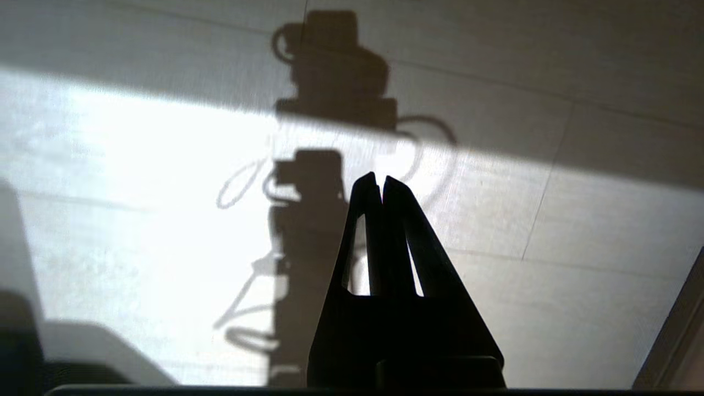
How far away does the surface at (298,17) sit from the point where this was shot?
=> Around 33 cm
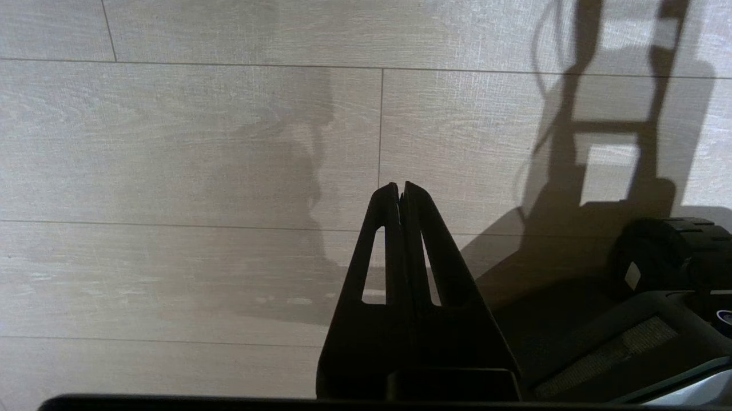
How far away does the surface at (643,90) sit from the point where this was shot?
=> Around 40 cm
